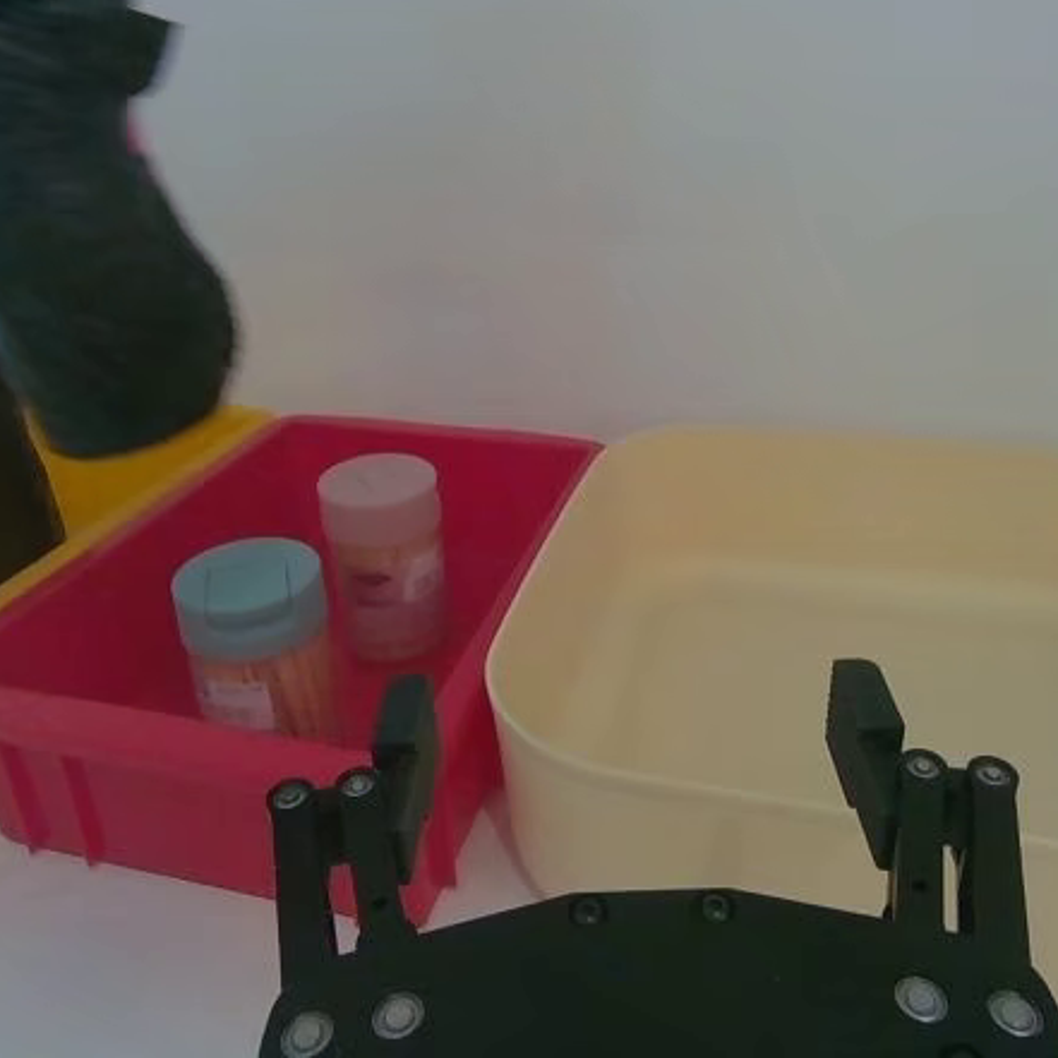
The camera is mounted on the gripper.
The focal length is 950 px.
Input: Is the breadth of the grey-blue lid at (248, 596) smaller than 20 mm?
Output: No
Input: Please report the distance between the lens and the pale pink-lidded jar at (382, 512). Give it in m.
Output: ~0.348 m
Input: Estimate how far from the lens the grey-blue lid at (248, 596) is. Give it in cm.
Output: ~29.4 cm
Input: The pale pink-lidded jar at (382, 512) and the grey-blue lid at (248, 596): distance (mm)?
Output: ~67 mm
